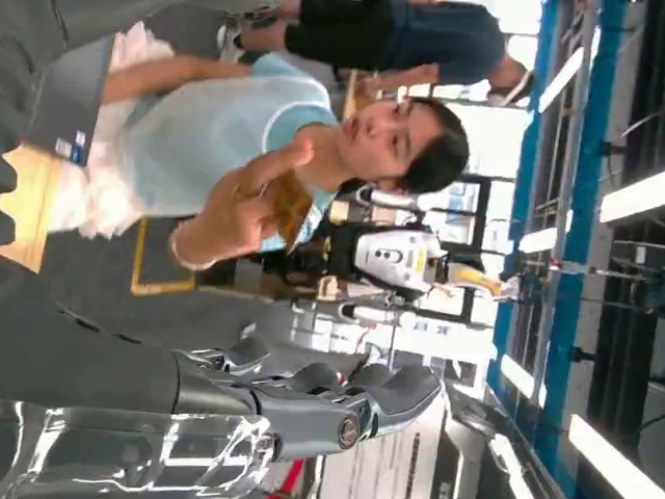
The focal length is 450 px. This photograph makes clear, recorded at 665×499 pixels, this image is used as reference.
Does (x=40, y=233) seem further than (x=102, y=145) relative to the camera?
No

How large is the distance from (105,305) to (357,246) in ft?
3.810

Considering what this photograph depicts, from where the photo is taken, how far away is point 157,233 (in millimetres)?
2182

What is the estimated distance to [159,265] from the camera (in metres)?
2.255

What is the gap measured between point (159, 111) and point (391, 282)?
1485 mm

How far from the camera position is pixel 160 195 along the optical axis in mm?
945

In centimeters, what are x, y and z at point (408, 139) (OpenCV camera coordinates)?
(12.1, -17.5, 72.1)

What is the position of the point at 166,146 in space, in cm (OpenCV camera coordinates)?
(-32.8, -20.5, 88.1)

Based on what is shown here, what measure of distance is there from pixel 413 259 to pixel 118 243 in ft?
4.343

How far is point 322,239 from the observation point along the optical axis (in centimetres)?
231.7

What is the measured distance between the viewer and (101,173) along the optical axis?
2.949 ft

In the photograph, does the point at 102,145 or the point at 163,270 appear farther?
the point at 163,270

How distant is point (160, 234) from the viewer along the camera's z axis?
221.0 cm

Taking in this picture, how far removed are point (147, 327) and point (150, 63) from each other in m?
1.682

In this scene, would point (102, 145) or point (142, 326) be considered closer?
point (102, 145)

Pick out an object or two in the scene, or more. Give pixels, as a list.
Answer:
- card (290, 203)

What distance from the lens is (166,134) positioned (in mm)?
877

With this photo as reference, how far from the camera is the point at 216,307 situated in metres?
2.994
